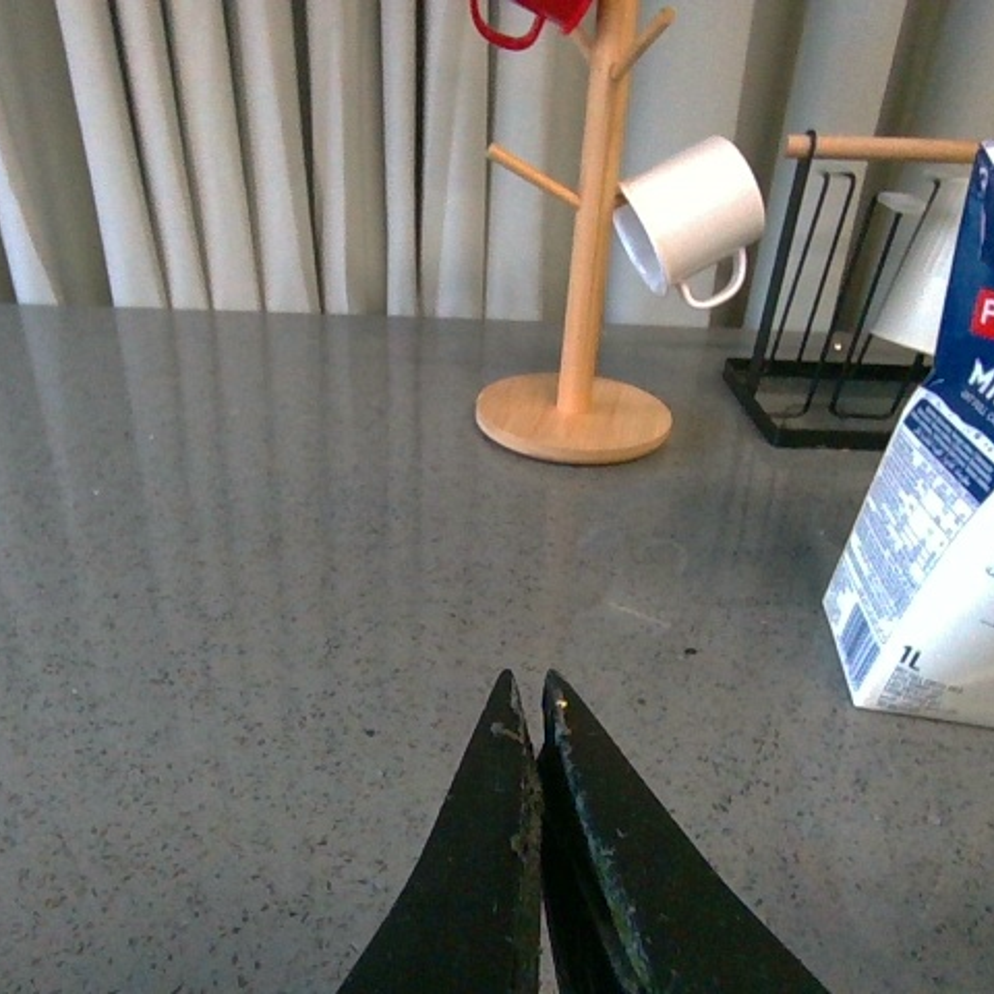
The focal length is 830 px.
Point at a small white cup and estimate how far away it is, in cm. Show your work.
Position in the image: (688, 218)
Opposite edges: (633, 262), (761, 198)
Size in the image = √((761 - 633)² + (262 - 198)²) = 143 px
Physical size ≈ 8.0 cm
Depth = focal length × physical size / size in the image = 830 × 8.0 / 143 = 46.4 cm
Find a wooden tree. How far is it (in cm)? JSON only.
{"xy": [578, 249], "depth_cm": 48.2}
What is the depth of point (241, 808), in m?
0.27
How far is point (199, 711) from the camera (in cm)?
30.4
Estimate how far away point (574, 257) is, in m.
0.49
